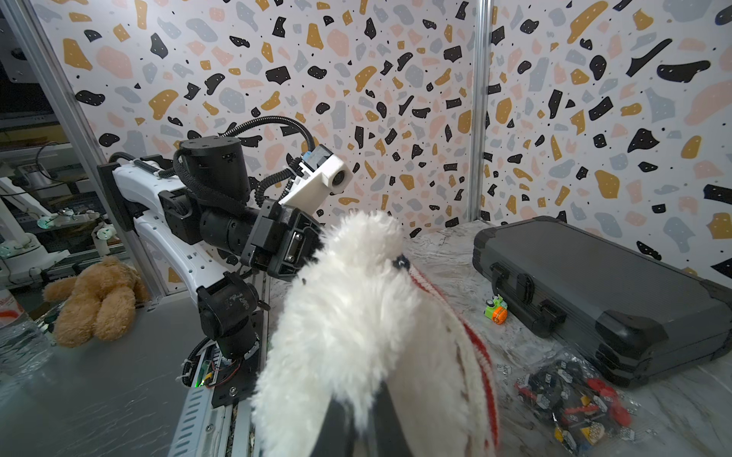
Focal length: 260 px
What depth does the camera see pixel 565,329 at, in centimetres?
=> 40.6 cm.
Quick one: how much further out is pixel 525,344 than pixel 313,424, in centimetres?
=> 36.4 cm.
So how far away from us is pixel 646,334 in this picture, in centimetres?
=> 32.2 cm.
